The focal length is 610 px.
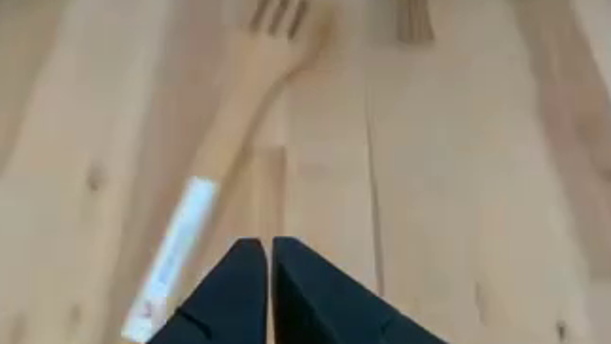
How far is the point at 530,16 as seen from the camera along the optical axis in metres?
0.402

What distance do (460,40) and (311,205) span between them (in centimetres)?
15.2

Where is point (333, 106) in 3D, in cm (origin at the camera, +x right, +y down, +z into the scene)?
(1.5, -3.7, 35.3)

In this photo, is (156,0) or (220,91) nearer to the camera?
(220,91)

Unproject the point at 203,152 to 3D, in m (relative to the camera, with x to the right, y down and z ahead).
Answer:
(-0.056, -0.011, 0.331)

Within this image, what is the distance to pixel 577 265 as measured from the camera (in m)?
0.301

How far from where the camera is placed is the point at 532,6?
407 millimetres

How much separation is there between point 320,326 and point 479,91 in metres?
0.311

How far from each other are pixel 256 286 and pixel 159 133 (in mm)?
267

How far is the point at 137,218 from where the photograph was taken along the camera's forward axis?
0.304 metres

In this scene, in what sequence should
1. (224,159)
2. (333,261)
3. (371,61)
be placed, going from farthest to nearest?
(371,61) > (224,159) > (333,261)

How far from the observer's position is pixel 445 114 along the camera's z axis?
352 millimetres

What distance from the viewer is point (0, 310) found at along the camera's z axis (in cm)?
27.1

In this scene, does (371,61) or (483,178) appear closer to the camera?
(483,178)

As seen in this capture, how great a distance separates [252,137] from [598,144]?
0.595ft

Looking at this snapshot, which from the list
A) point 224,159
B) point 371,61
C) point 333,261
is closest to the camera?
point 333,261

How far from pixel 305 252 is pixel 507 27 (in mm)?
337

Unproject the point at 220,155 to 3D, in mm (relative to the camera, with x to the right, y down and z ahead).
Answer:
(-47, -9, 329)

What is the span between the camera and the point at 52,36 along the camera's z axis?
380 mm

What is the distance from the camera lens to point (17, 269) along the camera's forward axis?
284 millimetres

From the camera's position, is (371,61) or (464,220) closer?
(464,220)

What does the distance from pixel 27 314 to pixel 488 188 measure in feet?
0.767

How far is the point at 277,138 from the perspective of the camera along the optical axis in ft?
1.109
